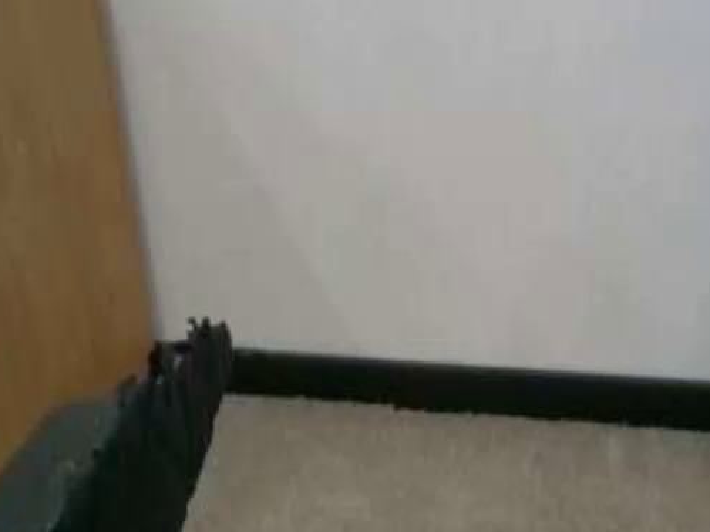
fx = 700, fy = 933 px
**What's the depth to point (347, 160), in inches?**
31.9 in

**how much deeper in the frame is point (300, 484) than point (138, 454)
(in inches)**
26.4 in

**What is the depth value of point (672, 317), in inches?**
29.6 in

